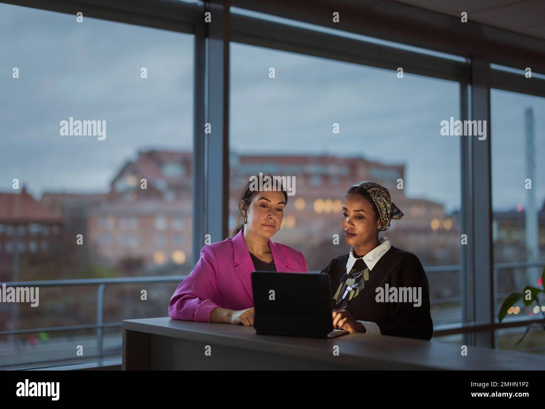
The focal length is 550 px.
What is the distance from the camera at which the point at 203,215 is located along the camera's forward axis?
351 centimetres

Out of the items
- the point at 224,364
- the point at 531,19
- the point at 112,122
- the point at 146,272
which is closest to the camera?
the point at 224,364

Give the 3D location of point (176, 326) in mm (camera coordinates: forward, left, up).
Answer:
(1921, 337, -428)

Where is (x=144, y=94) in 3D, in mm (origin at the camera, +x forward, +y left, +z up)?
(4230, 990, 850)

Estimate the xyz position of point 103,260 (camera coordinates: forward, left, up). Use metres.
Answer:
(5.61, 1.73, -0.57)

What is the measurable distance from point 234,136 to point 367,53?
1511 mm

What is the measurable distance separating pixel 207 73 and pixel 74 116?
89 centimetres

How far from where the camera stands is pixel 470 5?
3.84 metres

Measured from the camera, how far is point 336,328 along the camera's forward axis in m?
1.78

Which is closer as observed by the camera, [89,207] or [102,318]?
[102,318]

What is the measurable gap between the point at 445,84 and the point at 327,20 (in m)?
1.50

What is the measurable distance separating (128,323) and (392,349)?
1051 millimetres

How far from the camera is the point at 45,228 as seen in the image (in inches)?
204

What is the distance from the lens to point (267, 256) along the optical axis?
2.37 metres

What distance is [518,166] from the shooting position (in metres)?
5.36

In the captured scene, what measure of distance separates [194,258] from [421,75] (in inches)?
103

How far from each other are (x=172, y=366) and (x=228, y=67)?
202 cm

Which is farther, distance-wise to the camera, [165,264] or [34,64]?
[165,264]

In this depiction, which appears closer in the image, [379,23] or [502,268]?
[379,23]

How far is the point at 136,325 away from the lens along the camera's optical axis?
2.04 m

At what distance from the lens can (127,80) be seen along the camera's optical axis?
12.3 feet

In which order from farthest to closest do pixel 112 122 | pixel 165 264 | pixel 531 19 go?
pixel 165 264 > pixel 531 19 > pixel 112 122

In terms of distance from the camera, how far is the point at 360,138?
6652 millimetres
